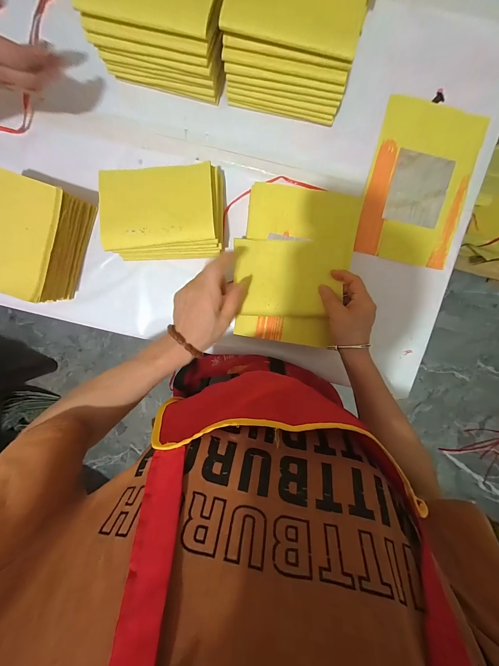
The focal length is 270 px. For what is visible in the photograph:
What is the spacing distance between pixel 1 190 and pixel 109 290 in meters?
0.179

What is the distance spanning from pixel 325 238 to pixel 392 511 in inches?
13.12

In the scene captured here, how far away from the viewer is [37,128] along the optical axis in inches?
16.92

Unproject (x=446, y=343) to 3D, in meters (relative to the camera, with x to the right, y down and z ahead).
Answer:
(1.022, 0.056, 1.388)

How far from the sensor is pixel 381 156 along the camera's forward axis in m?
0.411

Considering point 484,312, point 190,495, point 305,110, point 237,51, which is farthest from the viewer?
point 484,312

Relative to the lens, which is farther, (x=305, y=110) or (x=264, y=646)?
(x=305, y=110)

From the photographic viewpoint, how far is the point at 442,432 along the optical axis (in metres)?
1.442

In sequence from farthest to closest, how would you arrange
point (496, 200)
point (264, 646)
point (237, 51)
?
point (496, 200), point (237, 51), point (264, 646)

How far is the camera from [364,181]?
42.2cm

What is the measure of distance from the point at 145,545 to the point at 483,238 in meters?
1.229

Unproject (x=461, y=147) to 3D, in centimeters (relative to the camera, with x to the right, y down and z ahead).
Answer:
(32.6, -28.6, 41.1)

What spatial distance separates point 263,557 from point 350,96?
22.14 inches

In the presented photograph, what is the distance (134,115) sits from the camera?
42.4cm

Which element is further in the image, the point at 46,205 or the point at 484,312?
the point at 484,312

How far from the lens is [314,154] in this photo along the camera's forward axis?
0.431 metres

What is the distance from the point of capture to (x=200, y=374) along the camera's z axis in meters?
0.418

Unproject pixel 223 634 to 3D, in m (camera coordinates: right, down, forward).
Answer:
(-0.012, 0.143, 0.127)

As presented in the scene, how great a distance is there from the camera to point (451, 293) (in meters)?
1.347

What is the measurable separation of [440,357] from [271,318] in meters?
1.392

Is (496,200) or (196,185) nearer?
(196,185)

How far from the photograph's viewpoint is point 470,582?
20.3cm

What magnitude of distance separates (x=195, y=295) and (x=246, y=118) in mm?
320
